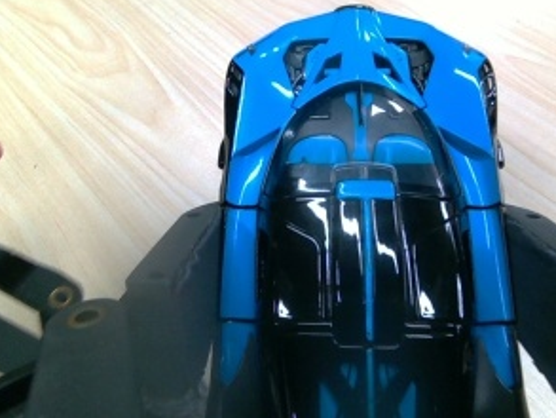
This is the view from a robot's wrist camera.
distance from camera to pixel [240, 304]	0.081 m
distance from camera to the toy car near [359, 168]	0.082 m
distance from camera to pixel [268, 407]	0.080 m
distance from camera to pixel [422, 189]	0.080 m
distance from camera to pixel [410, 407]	0.074 m
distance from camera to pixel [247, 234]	0.081 m
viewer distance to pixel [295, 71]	0.092 m
